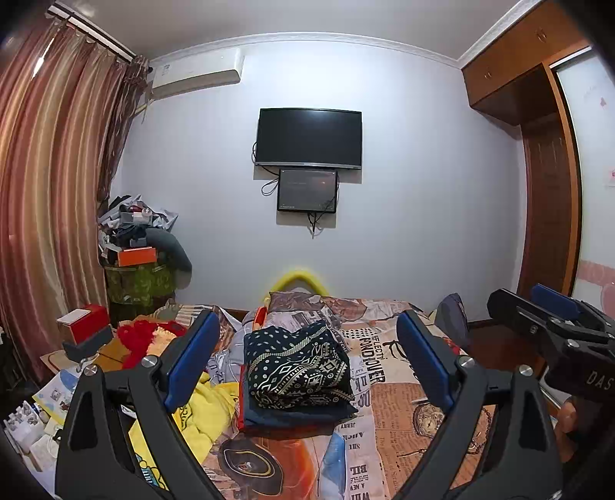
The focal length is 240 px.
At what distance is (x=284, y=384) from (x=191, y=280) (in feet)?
5.277

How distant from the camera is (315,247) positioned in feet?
5.452

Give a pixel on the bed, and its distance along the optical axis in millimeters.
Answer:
(415, 415), 374 millimeters

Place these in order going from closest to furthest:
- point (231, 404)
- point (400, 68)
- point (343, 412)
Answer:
point (343, 412) < point (231, 404) < point (400, 68)

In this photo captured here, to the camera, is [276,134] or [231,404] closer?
[231,404]

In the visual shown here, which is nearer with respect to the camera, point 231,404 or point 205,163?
point 231,404

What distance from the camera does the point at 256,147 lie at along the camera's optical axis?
1.494 metres

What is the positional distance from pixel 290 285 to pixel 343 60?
183.0 centimetres

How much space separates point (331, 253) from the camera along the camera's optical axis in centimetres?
166.6

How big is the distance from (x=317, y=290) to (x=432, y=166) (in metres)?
1.289

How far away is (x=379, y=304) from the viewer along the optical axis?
98.3 centimetres

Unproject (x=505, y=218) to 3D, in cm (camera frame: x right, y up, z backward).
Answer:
(180.8, 26.9, -159.1)

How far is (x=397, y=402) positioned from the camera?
1.392 feet

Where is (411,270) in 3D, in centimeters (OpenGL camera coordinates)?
(79.1, -17.1, -167.3)

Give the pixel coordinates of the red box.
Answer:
[92,325]

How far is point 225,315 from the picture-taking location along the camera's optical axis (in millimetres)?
1066

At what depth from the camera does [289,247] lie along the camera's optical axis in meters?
1.665

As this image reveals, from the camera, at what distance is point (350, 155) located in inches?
58.85

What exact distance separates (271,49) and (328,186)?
131.9 centimetres
